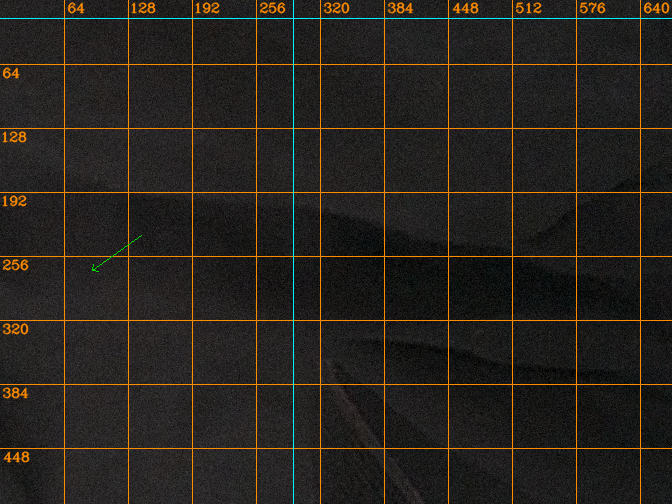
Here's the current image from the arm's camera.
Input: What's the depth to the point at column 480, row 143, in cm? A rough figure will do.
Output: 24 centimetres.
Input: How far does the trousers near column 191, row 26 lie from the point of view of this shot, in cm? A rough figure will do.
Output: 24 centimetres.
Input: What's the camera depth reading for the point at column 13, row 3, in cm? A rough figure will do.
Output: 24 centimetres.
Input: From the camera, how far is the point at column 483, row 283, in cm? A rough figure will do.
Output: 25 centimetres.
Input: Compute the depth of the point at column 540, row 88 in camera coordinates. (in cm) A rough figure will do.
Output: 23 centimetres.
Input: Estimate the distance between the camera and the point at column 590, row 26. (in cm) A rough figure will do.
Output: 23 centimetres.
